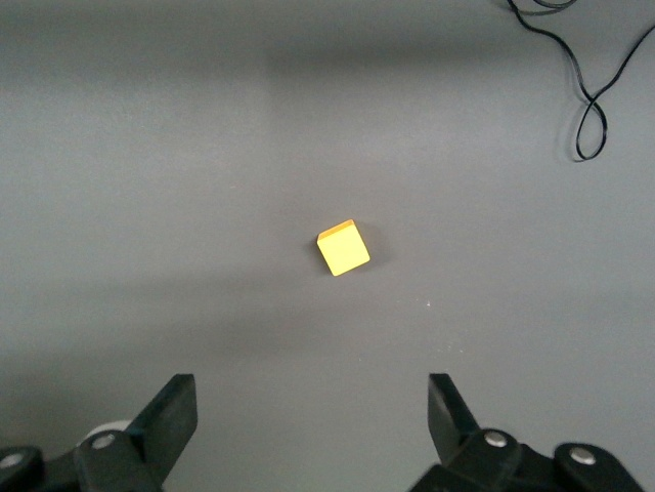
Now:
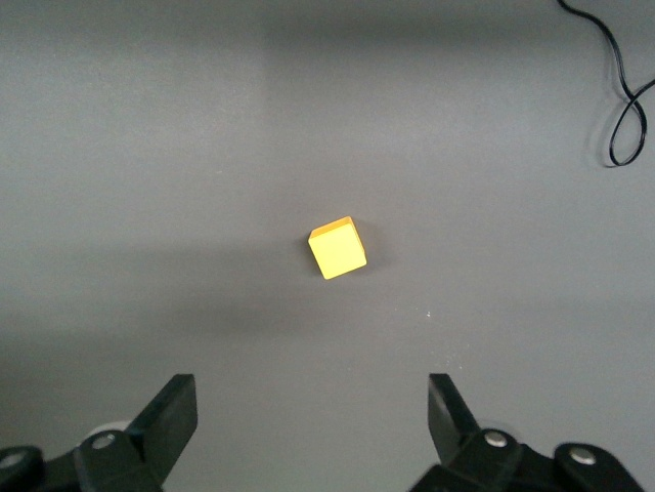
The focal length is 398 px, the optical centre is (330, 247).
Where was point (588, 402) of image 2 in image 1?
[580, 375]
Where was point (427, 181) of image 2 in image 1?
[418, 184]
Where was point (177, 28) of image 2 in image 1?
[190, 63]
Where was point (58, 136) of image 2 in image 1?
[88, 164]
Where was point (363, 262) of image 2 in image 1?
[367, 259]
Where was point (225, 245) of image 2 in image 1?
[241, 252]
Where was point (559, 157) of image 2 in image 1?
[533, 155]
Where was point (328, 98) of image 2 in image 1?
[326, 116]
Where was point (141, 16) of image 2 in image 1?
[159, 55]
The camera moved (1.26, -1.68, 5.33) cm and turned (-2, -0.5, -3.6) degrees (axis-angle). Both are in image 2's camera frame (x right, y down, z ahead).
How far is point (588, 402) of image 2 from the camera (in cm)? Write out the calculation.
Same point in image 1: (580, 375)
Lens distortion: small
With the camera's turn undone = (580, 375) rotated by (2, 0.5, 3.6) degrees = (574, 376)
Parallax in y = 376 - 402 = -26 px
Pixels from centre = 376 - 247 = 129 px
Depth = (focal length * move down - pixels from centre * move ahead) / parallax = (398 * (-1.68) - 129 * 5.33) / (-26) = (-668.64 - 687.57) / (-26) = -1356.21 / (-26) = 52.2 cm
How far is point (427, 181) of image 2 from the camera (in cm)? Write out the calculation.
Same point in image 1: (418, 184)
Lens distortion: small
With the camera's turn undone = (418, 184) rotated by (2, 0.5, 3.6) degrees = (426, 175)
Parallax in y = 175 - 181 = -6 px, too small to triangulate
Depth by eye ~ 46.2 cm
